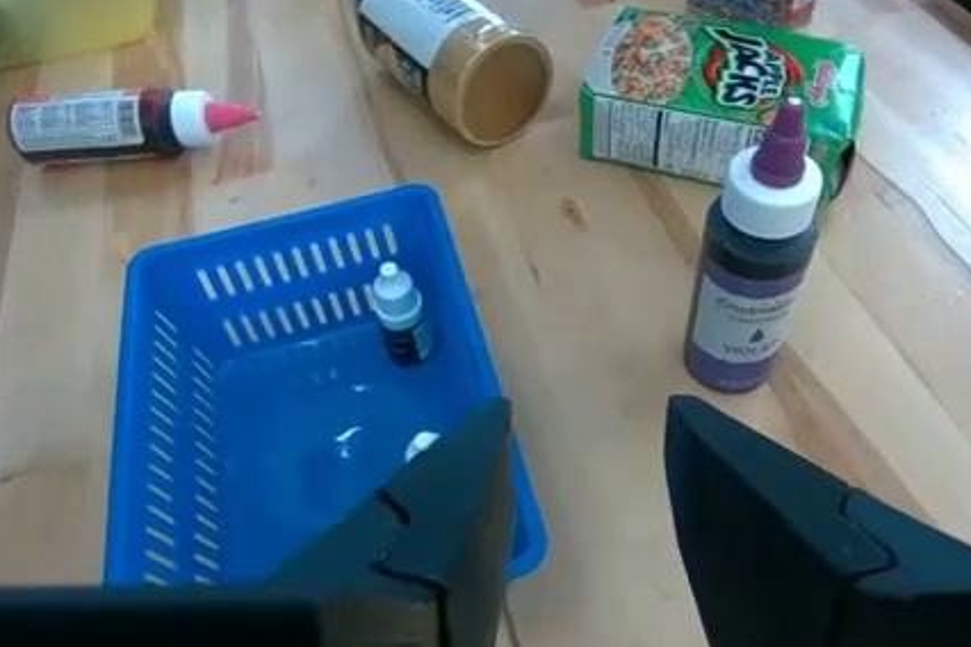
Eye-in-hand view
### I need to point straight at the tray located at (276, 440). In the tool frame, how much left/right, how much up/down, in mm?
107 mm left, 88 mm down.

